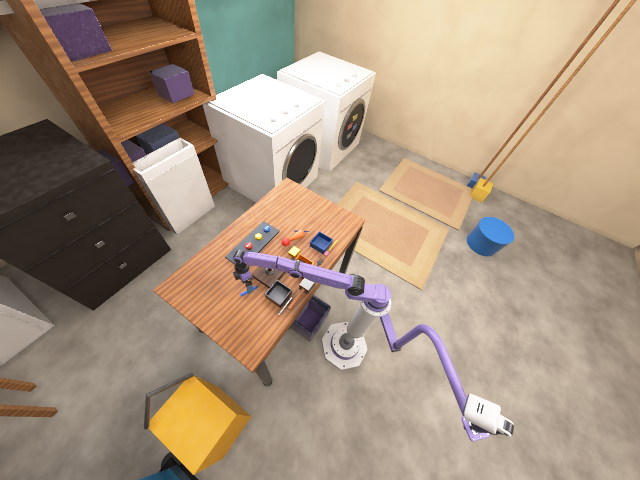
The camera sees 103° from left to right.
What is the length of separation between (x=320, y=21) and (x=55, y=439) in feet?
15.737

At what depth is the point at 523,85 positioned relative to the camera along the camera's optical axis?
8.784 ft

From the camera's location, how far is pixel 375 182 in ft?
10.980

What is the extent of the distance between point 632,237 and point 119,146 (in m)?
5.309

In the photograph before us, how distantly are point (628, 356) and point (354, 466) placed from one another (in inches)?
105.08

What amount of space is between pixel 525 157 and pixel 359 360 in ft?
10.194

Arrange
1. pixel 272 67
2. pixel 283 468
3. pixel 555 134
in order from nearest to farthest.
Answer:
pixel 283 468 → pixel 555 134 → pixel 272 67

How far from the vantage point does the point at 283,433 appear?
175.4 cm

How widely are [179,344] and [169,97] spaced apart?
1976 millimetres

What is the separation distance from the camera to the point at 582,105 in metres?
2.536

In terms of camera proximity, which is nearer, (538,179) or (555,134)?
(555,134)

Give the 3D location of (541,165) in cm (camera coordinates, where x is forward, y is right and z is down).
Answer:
(304.9, 264.7, -89.0)

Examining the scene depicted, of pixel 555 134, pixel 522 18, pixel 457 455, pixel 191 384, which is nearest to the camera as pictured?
pixel 191 384

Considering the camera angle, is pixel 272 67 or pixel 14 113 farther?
pixel 272 67

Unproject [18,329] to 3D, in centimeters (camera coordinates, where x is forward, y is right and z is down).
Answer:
(178.4, -210.8, 62.6)

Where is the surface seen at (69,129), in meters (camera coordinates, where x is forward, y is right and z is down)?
(2.149, -2.110, -0.931)

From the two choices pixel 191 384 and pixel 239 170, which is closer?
pixel 191 384

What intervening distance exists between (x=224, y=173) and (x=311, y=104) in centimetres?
123.7

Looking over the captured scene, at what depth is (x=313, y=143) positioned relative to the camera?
271.3 cm

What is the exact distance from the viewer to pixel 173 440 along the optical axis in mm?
1208

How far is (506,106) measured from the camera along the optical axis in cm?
286.8

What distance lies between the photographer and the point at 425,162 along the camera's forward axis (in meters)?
3.704

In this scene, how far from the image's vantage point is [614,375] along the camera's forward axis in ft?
7.201
